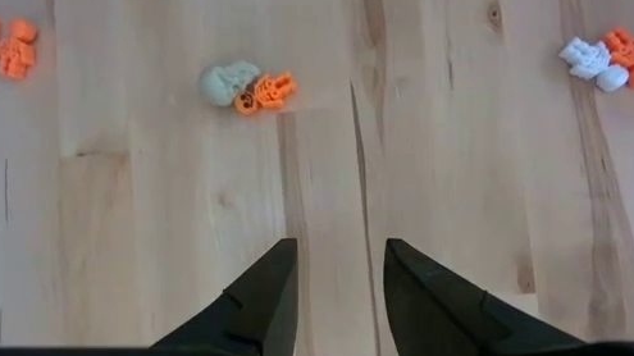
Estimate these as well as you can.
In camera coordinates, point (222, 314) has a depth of 66 millimetres.
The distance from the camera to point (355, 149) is 234 millimetres.
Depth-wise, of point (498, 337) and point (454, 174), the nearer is point (498, 337).
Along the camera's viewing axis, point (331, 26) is 242 millimetres out.
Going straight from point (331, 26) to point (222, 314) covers 208 millimetres.
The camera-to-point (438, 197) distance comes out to 229 millimetres.
